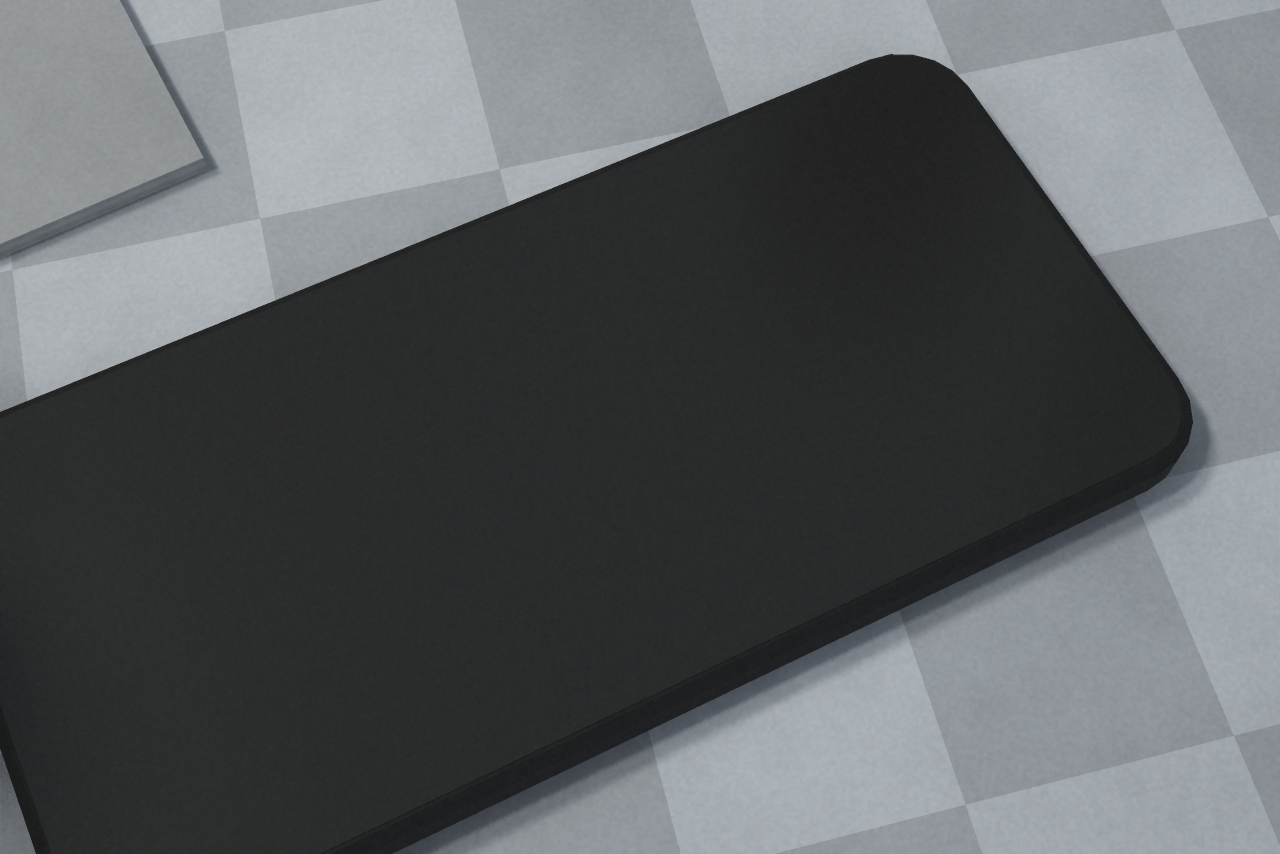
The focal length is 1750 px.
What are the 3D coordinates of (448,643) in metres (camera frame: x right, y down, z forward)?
(-0.024, 0.027, 0.219)

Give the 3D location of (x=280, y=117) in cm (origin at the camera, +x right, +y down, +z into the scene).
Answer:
(-5.4, -4.7, 26.5)

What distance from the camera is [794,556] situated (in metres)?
0.224

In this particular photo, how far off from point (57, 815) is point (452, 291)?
85 mm

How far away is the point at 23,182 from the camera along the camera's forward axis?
256mm

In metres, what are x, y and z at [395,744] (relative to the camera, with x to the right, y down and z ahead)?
(-0.030, 0.039, 0.213)

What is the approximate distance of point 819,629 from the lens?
22.1 cm

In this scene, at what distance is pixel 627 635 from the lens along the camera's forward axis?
219 mm

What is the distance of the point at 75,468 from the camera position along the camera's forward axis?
0.230 meters

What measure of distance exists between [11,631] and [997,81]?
6.41 inches

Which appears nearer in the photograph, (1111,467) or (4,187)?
(1111,467)

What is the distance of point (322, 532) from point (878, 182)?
9.3cm

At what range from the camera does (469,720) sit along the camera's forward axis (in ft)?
0.703

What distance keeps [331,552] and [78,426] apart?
0.129 ft

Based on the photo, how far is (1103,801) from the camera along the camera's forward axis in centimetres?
21.9

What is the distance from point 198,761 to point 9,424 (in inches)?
2.16

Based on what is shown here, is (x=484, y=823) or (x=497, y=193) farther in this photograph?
(x=497, y=193)

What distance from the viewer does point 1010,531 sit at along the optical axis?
226mm

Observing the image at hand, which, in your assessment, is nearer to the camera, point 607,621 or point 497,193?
point 607,621

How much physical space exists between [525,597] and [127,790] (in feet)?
0.175

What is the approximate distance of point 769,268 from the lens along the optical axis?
24.4cm
